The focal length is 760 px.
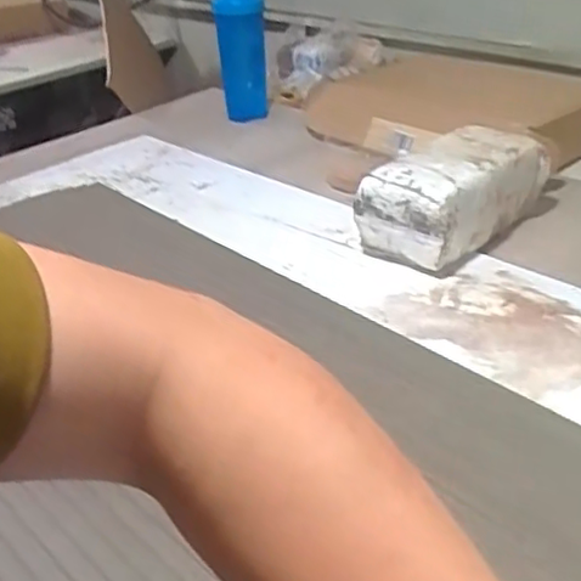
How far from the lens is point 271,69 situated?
5.432ft

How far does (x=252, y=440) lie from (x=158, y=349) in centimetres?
4.2

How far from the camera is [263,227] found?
1.03 metres

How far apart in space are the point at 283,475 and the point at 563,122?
3.126 feet

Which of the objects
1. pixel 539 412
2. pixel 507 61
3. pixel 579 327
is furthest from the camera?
pixel 507 61

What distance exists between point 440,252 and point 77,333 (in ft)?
2.09

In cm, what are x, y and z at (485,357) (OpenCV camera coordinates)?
(18.7, 6.5, 72.8)

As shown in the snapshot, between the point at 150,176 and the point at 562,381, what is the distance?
737 mm

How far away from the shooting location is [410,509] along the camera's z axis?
23.1 centimetres

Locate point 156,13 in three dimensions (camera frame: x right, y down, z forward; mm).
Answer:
(-396, -815, 2276)

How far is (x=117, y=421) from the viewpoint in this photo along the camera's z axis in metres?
0.24

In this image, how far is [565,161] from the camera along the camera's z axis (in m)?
1.12

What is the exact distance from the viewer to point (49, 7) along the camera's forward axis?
2402 mm

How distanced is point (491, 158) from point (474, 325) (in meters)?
0.23

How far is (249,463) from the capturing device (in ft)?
0.78

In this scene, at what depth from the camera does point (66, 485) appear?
501mm

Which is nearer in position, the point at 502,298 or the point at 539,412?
the point at 539,412

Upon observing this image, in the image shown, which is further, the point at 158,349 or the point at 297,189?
the point at 297,189

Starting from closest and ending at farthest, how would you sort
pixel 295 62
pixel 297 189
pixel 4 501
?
pixel 4 501 → pixel 297 189 → pixel 295 62

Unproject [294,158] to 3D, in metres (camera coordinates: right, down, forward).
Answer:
(0.007, -0.215, 1.251)

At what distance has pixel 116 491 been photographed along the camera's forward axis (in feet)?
1.62

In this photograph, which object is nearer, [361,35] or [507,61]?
[507,61]

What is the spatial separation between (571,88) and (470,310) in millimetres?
755
